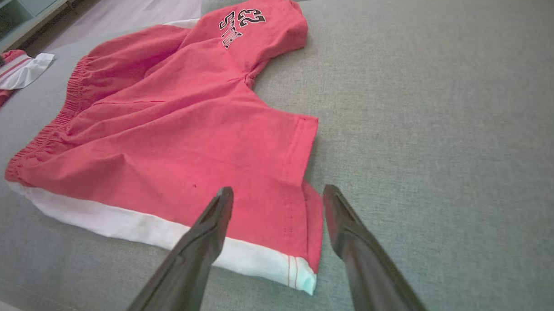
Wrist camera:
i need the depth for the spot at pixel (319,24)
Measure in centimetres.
30.6 cm.
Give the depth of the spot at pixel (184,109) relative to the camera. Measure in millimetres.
217 mm.
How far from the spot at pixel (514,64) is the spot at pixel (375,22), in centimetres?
15.3 cm.
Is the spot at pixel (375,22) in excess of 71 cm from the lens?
Nope.
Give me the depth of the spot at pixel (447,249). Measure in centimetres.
14.1 cm.
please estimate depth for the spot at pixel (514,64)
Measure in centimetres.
21.6 cm.
